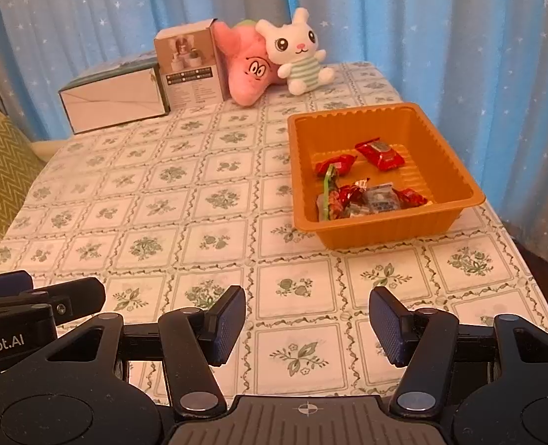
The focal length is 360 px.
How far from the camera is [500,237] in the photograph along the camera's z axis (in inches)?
15.94

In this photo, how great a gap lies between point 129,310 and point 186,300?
75mm

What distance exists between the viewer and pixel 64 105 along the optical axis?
80.6cm

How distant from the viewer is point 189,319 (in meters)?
0.097

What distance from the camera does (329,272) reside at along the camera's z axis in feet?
1.379

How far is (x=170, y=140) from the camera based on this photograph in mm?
727

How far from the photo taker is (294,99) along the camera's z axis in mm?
784

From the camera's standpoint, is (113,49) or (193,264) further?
(113,49)

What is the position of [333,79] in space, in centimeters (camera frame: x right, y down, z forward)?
(13.1, -32.1, 78.7)

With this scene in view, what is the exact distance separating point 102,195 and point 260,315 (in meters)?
0.402

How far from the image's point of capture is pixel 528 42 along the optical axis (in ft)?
2.596

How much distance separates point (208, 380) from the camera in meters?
0.066

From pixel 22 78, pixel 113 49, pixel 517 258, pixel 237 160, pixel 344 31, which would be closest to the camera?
pixel 517 258

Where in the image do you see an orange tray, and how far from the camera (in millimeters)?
(450,170), 436 millimeters

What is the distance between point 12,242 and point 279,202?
1.636 feet

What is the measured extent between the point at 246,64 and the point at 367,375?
2.297ft

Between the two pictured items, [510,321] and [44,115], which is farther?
[44,115]

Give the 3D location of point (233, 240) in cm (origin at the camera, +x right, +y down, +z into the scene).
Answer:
(-5.4, 2.4, 48.8)
